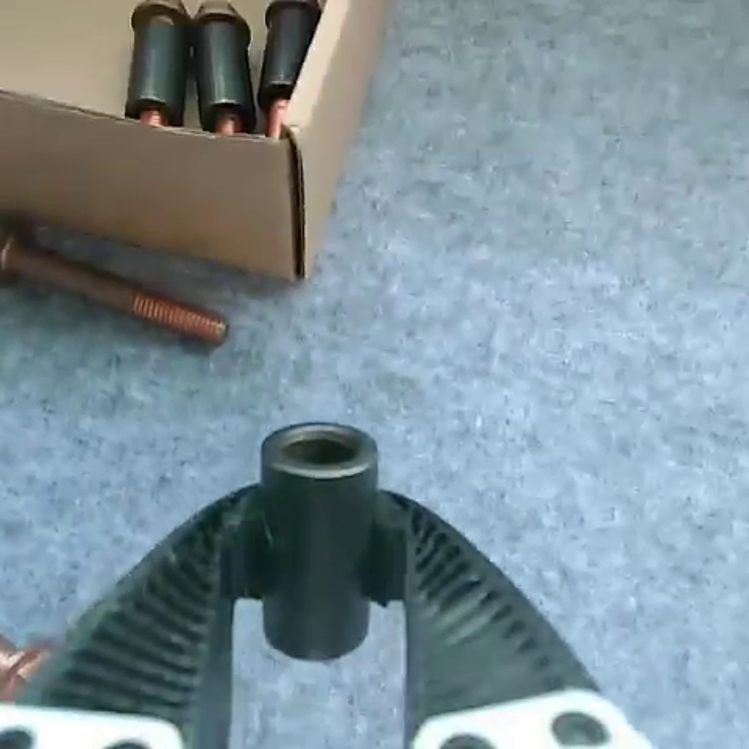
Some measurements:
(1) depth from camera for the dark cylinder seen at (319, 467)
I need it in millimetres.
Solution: 107 mm from the camera.
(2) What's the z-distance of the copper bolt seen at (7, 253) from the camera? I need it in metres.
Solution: 0.204 m, roughly.
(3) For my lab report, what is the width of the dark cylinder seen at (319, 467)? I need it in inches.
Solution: Around 0.6 in, I'd say.
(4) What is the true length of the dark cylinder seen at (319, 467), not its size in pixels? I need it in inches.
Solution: That's around 1.5 in.
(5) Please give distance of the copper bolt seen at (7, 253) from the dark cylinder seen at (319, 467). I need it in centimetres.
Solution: approx 14.5 cm
